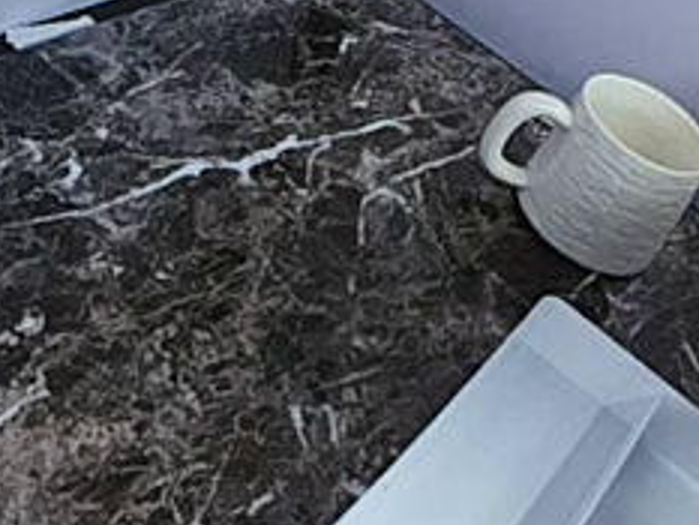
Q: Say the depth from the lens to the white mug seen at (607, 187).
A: Approx. 22.5 inches.
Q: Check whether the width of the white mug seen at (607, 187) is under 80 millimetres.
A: No.
